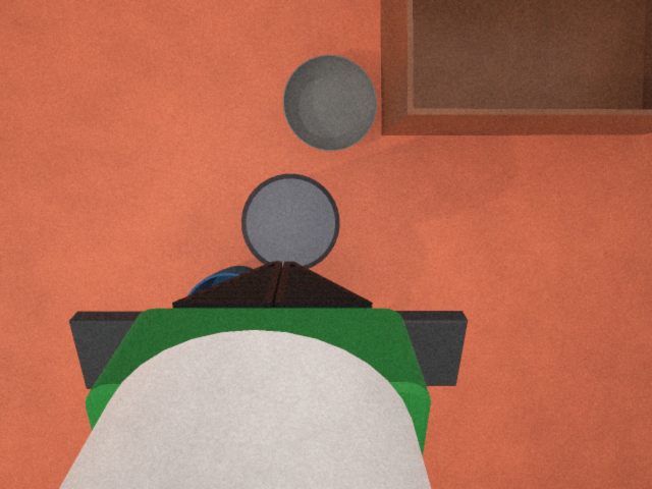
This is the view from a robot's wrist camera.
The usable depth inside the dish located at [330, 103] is 0.7 inches.
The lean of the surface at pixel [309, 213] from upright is 90 degrees.
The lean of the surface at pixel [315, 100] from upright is 90 degrees.
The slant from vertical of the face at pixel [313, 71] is 44 degrees.
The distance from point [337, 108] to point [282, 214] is 6.2 inches.
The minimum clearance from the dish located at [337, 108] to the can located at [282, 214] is 1.4 inches.
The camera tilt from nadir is 7 degrees.
